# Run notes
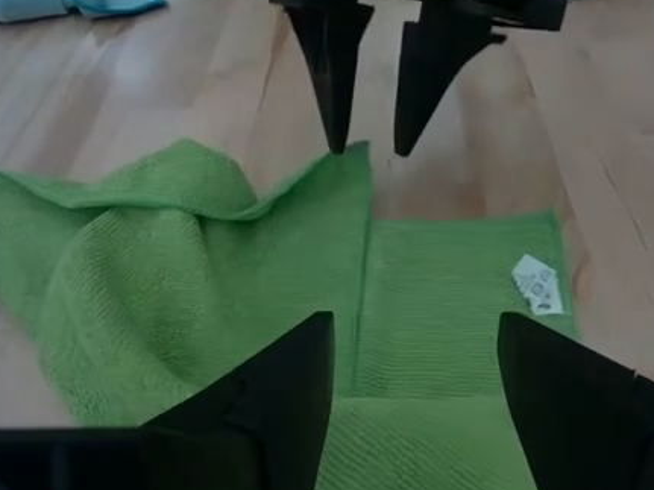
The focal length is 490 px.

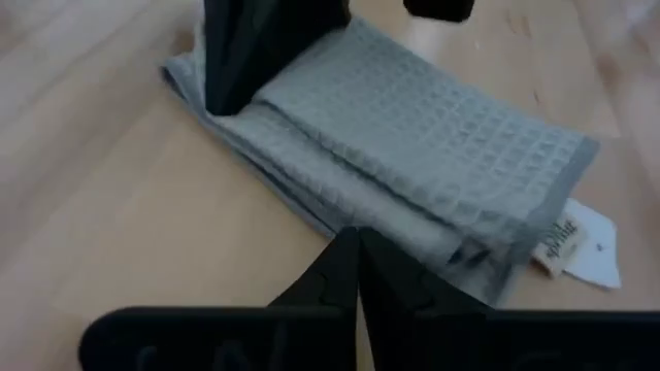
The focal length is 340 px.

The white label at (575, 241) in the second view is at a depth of 0.14 metres.
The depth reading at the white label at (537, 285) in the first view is 0.22 metres.
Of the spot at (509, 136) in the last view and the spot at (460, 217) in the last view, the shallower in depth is the spot at (460, 217) in the last view.
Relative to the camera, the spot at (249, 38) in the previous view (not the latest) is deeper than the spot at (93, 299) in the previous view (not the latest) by 0.19 metres.
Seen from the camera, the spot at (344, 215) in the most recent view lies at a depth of 0.12 metres.
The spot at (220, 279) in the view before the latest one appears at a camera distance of 0.25 metres.
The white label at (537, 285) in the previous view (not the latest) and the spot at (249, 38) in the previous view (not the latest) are 0.31 metres apart.
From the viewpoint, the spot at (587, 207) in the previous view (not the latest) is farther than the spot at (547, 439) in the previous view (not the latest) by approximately 0.17 metres.
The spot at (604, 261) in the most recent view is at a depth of 0.14 metres.
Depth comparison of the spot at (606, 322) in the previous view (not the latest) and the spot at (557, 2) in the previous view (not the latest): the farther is the spot at (557, 2) in the previous view (not the latest).
